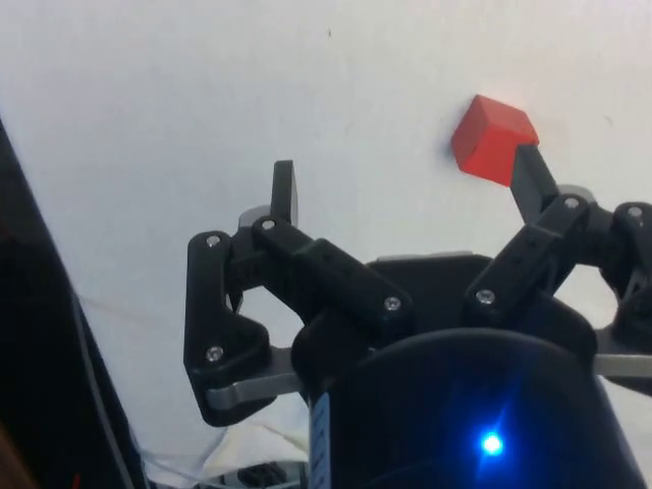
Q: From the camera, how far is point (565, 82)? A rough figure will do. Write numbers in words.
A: fifty-three centimetres
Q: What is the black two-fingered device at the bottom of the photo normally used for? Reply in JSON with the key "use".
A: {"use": "gripping and picking up objects"}
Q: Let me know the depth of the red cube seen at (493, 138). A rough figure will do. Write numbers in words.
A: fifty centimetres
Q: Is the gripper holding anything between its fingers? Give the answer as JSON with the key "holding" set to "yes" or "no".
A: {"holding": "no"}
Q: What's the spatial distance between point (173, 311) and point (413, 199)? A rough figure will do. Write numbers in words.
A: thirty centimetres
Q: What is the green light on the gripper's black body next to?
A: The light is blue, not green.
